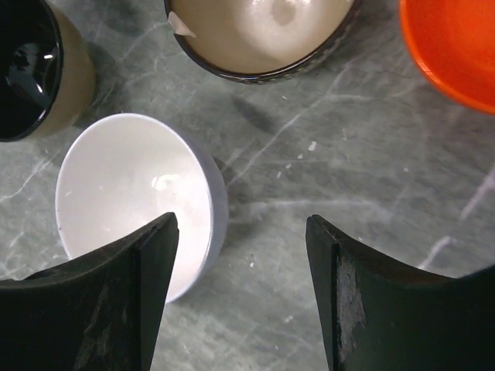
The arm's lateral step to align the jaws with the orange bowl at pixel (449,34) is 10.7 cm right.
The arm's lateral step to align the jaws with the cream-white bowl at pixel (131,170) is 8.5 cm left.
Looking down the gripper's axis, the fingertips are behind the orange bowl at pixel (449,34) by 8.0 cm.
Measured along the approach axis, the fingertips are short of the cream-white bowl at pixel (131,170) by 6.5 cm.
